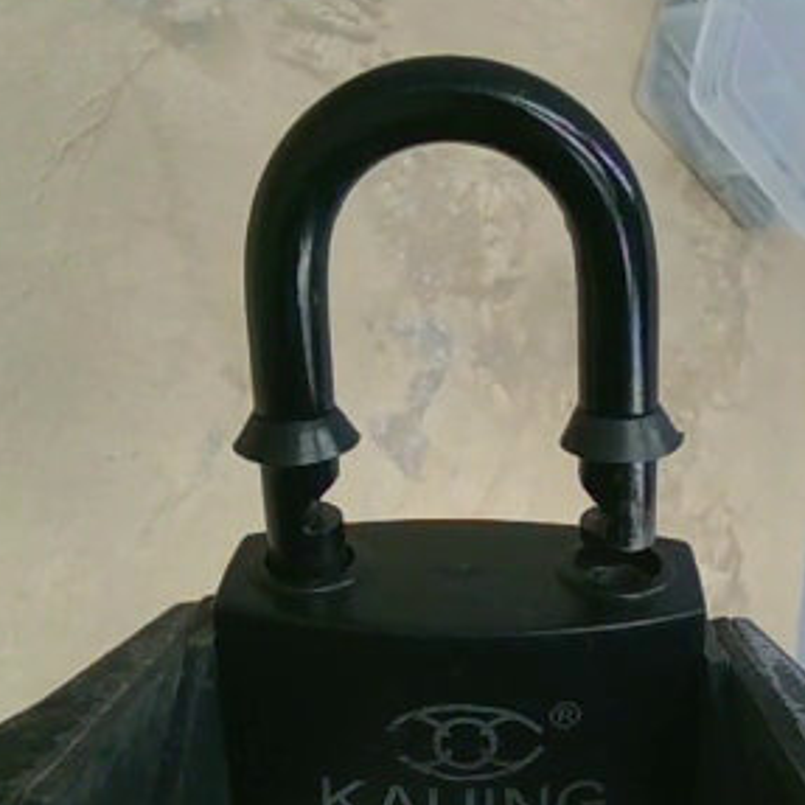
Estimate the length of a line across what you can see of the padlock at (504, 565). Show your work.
Real size ≈ 5.1 cm
Opposite edges: (231, 565), (694, 565)
Size in pixels = 694 - 231 = 463 px
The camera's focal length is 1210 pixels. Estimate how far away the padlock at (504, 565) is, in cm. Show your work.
Depth = focal length · real size / size in pixels = 1210 · 5.1 / 463 = 13.3 cm
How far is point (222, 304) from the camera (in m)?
0.365
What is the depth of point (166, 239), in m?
0.348
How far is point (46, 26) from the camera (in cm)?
31.5
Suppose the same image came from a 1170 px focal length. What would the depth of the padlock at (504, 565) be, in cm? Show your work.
Depth = focal length · real size / size in pixels = 1170 · 5.1 / 463 = 12.9 cm
